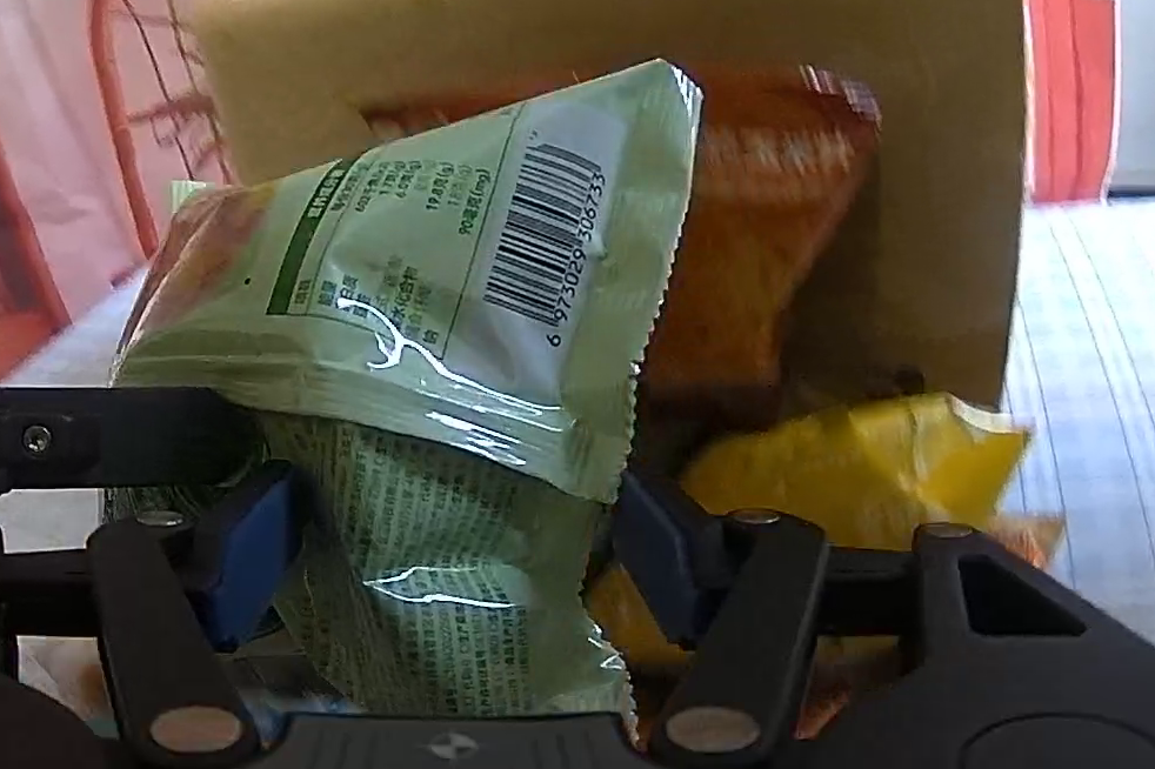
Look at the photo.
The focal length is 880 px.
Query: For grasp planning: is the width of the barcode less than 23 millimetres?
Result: Yes
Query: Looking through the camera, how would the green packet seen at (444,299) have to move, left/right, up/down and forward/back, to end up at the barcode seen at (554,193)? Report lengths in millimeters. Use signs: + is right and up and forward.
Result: (18, 17, 4)
